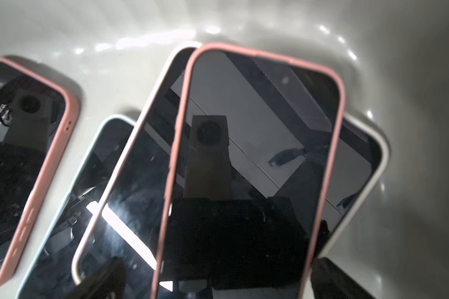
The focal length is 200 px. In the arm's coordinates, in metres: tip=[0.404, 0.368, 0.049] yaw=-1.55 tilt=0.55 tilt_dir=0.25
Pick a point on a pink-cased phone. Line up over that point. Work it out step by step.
Pink-cased phone: at (2, 165)
Spot straight below the gripper: (229, 247)
Error right in the image ≈ -0.160 m
Error up in the image ≈ 0.047 m
Image right, in the arm's axes = (cos(yaw), sin(yaw)) = (cos(-1.55), sin(-1.55)) = (0.021, -1.000)
Image up, in the arm's axes = (-sin(yaw), cos(yaw)) = (1.000, 0.021)
Move = error right × image right + error up × image up = -0.160 × (0.021, -1.000) + 0.047 × (1.000, 0.021) = (0.044, 0.161) m
New position = tip + move = (0.404, 0.368) + (0.044, 0.161) = (0.448, 0.529) m
Length of the move = √(0.044² + 0.161²) = 0.167 m
Lined up before the move (within 0.02 m)? 0.167 ≥ 0.02, so no
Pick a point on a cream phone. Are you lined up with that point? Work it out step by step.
Cream phone: at (130, 196)
Spot straight below the gripper: (229, 247)
Error right in the image ≈ -0.058 m
Error up in the image ≈ 0.030 m
Image right, in the arm's axes = (cos(yaw), sin(yaw)) = (cos(-1.55), sin(-1.55)) = (0.021, -1.000)
Image up, in the arm's axes = (-sin(yaw), cos(yaw)) = (1.000, 0.021)
Move = error right × image right + error up × image up = -0.058 × (0.021, -1.000) + 0.030 × (1.000, 0.021) = (0.029, 0.059) m
New position = tip + move = (0.404, 0.368) + (0.029, 0.059) = (0.433, 0.427) m
Length of the move = √(0.029² + 0.059²) = 0.066 m
Lined up (within 0.02 m)? 0.066 ≥ 0.02, so no
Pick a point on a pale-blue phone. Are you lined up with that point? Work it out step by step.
Pale-blue phone: at (69, 210)
Spot straight below the gripper: (229, 247)
Error right in the image ≈ -0.107 m
Error up in the image ≈ 0.019 m
Image right, in the arm's axes = (cos(yaw), sin(yaw)) = (cos(-1.55), sin(-1.55)) = (0.021, -1.000)
Image up, in the arm's axes = (-sin(yaw), cos(yaw)) = (1.000, 0.021)
Move = error right × image right + error up × image up = -0.107 × (0.021, -1.000) + 0.019 × (1.000, 0.021) = (0.017, 0.107) m
New position = tip + move = (0.404, 0.368) + (0.017, 0.107) = (0.421, 0.475) m
Length of the move = √(0.017² + 0.107²) = 0.108 m
Lined up (within 0.02 m)? 0.108 ≥ 0.02, so no
